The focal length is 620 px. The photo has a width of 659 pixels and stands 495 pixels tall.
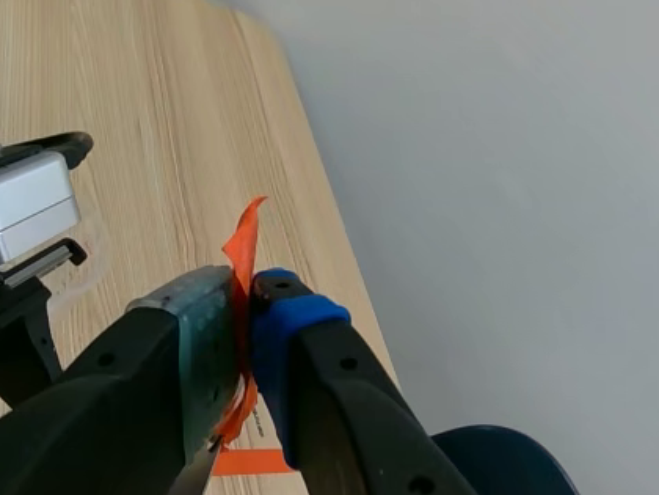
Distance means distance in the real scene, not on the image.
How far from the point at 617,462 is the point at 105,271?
1160 mm

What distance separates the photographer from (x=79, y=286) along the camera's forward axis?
18.15 inches

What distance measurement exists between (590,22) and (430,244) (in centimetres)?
41.1

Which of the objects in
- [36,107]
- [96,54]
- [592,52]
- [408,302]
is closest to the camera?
[36,107]

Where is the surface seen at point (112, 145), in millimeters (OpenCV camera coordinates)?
(-206, -96, 578)

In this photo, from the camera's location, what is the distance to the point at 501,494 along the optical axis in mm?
575

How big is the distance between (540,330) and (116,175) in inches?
32.46

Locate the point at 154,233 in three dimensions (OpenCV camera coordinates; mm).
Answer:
(-156, -12, 544)

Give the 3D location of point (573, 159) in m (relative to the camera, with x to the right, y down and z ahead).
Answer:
(0.360, -0.129, 0.929)

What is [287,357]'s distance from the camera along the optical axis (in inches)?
4.12

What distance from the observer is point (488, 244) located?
1.040 m

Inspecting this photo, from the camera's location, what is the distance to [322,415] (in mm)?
88

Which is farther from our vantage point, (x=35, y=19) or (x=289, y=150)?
(x=289, y=150)

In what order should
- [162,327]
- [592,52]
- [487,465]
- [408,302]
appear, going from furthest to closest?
[408,302] > [592,52] > [487,465] > [162,327]

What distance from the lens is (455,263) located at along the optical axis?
1.075 meters

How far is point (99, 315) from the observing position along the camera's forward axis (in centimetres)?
45.8

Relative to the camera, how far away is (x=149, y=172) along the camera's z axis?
23.12 inches

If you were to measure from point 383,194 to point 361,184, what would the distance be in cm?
4.0

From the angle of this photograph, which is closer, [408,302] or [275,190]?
[275,190]

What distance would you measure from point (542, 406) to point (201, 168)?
0.887 metres

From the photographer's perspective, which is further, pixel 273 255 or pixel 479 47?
pixel 479 47

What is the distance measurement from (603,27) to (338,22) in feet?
1.164

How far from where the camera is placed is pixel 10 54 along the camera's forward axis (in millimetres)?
564
